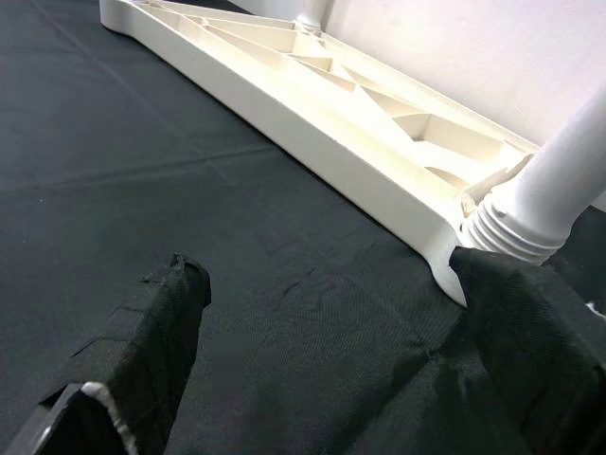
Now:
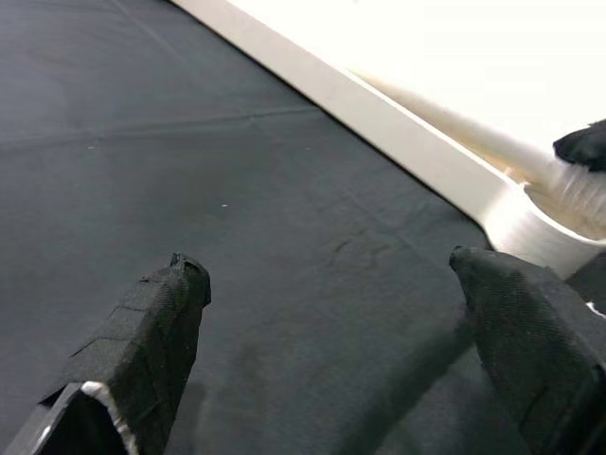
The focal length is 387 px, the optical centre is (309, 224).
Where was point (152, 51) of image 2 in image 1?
[112, 93]
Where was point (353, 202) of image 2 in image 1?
[304, 242]
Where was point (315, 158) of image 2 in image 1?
[270, 199]
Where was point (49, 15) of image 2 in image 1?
[7, 59]
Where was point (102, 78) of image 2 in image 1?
[60, 125]
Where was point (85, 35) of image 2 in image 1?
[44, 79]
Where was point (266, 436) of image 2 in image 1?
out of view
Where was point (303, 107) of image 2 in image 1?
[261, 146]
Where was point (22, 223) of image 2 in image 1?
out of view
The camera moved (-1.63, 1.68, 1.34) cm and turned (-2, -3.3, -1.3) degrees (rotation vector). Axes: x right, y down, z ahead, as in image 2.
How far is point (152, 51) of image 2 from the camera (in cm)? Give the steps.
Same point in image 1: (112, 93)
Lens distortion: small
Without the rotation = (112, 93) rotated by (2, 3.3, 1.3) degrees = (140, 77)
Parallax in y = 77 - 51 = 26 px
Pixels from centre = 77 - 224 = -147 px
Depth = (focal length × move down - pixels from centre × move ahead) / parallax = (387 × 1.68 - (-147) × 1.34) / 26 = (650.16 - (-196.98)) / 26 = 847.14 / 26 = 32.6 cm
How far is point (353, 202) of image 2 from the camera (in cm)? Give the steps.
Same point in image 1: (304, 242)
Lens distortion: small
Without the rotation = (304, 242) rotated by (2, 3.3, 1.3) degrees = (326, 229)
Parallax in x = 326 - 353 = -27 px
Pixels from centre = 326 - 309 = 17 px
Depth = (focal length × move right - pixels from centre × move ahead) / parallax = (387 × (-1.63) - 17 × 1.34) / (-27) = (-630.81 - 22.78) / (-27) = -653.59 / (-27) = 24.2 cm
